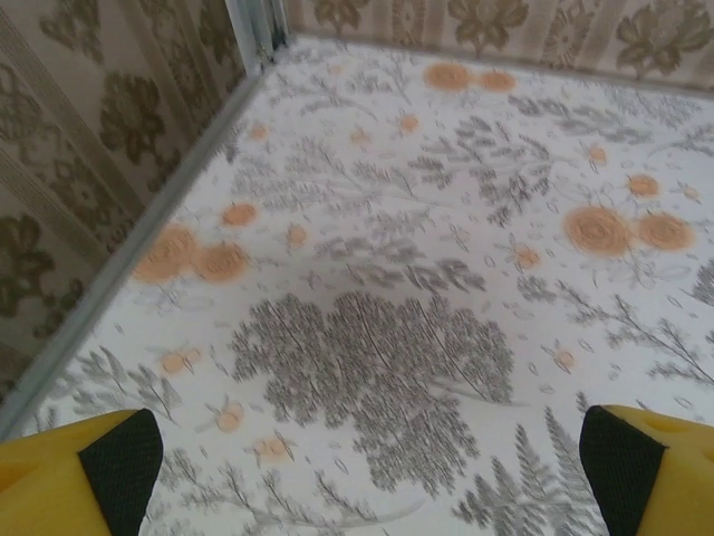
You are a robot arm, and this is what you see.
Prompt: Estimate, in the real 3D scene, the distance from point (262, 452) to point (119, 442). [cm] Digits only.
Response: 15.0

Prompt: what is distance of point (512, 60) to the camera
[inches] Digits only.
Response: 15.5

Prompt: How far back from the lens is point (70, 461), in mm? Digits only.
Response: 68

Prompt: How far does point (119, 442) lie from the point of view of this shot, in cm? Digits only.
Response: 8.0

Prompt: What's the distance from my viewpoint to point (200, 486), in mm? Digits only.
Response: 211

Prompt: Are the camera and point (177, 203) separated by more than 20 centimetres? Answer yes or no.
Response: yes

